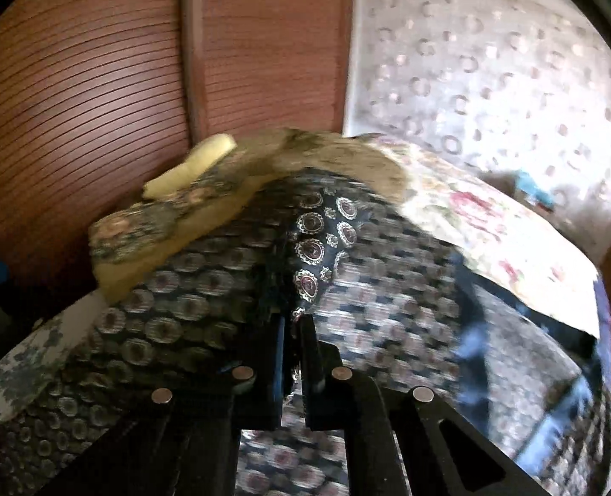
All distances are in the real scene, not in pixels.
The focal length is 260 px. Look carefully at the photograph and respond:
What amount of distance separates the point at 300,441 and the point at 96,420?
4.05 inches

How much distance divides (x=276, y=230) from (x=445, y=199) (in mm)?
862

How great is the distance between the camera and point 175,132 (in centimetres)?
60.9

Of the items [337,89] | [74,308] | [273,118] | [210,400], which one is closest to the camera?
[210,400]

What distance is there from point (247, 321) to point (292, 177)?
12.0cm

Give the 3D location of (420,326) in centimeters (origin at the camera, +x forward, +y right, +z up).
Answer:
(16.2, 7.8, -5.2)

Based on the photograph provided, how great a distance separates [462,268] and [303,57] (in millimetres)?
885

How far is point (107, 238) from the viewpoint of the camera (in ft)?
0.569

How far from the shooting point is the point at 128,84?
0.433 metres

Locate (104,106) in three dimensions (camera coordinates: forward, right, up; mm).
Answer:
(414, -457, 337)

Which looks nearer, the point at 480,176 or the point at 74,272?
the point at 74,272

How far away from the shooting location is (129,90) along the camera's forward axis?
1.453 feet

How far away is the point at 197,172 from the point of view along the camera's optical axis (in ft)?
1.418

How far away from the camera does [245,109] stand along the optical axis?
71.1 centimetres

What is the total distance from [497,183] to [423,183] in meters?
1.056

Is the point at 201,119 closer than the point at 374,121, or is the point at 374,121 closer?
the point at 201,119

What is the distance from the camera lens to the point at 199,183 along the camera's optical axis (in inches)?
10.17

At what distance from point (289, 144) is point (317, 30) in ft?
2.667

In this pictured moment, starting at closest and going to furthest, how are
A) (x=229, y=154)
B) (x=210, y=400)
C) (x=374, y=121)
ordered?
(x=210, y=400) < (x=229, y=154) < (x=374, y=121)

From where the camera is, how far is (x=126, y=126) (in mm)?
489

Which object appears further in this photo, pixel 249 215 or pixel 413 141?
pixel 413 141

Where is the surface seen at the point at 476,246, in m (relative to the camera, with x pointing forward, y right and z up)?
(0.652, 0.494, 0.008)

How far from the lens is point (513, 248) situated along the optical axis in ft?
2.203
